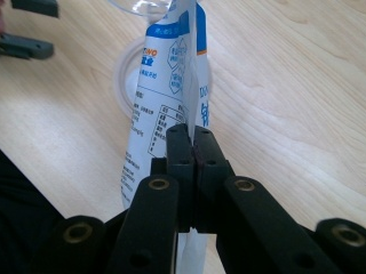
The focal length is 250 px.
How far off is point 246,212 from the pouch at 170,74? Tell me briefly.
Estimated: 3.4 inches.
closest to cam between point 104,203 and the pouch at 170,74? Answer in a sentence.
That would be the pouch at 170,74.
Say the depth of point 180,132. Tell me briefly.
4.3 inches or so.
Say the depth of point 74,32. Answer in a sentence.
The depth is 11.2 inches.
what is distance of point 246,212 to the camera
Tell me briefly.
Roughly 2.5 inches from the viewpoint.
